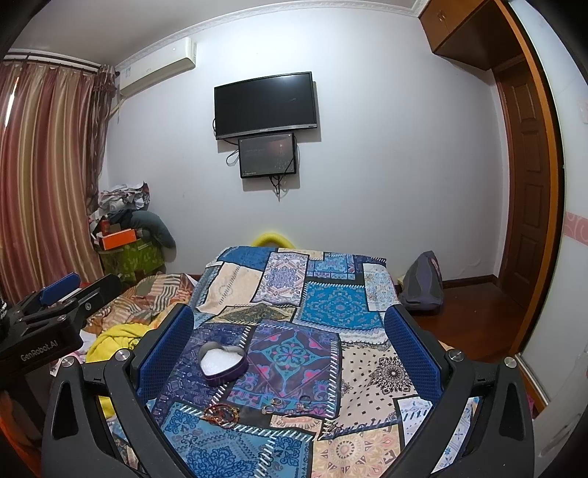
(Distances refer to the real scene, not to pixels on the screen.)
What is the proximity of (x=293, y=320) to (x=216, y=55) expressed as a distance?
79.12 inches

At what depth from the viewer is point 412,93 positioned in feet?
4.061

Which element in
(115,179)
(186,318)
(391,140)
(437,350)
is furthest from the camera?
(115,179)

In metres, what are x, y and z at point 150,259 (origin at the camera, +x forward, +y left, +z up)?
(1.654, 1.136, -0.135)

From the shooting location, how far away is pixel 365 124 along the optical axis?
137.6cm

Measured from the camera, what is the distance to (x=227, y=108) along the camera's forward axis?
140.4cm

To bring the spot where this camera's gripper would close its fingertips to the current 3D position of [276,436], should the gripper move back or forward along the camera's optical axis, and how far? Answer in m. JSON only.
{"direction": "forward", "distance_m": 0.123}

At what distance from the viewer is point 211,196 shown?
167.8cm

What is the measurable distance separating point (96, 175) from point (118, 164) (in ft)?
0.890

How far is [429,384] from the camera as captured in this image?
6.7 centimetres

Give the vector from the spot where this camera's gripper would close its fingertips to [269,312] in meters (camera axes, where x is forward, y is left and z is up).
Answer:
(0.496, 0.050, -0.161)

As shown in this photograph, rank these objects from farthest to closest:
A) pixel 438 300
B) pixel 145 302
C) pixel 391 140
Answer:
pixel 391 140
pixel 438 300
pixel 145 302

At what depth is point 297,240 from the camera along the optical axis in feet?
5.534

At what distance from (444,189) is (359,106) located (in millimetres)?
893

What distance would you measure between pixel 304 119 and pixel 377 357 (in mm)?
1444

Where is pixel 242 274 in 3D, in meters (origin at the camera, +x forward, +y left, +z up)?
(0.883, 0.173, -0.122)

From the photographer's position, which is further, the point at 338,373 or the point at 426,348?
the point at 338,373

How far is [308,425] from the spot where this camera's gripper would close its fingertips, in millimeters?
301

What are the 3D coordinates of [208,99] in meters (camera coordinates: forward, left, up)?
(1.463, 0.614, 1.134)

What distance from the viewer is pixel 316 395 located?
34.7 cm

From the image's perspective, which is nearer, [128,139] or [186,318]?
[186,318]

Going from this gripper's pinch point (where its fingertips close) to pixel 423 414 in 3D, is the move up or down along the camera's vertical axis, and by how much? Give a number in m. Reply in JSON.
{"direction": "down", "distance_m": 0.206}

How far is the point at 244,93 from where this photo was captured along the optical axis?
1360 mm

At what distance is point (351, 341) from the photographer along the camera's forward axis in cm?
48.7

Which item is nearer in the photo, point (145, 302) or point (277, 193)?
point (145, 302)

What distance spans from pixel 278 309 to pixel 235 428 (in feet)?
1.404

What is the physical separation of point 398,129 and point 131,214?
6.918ft
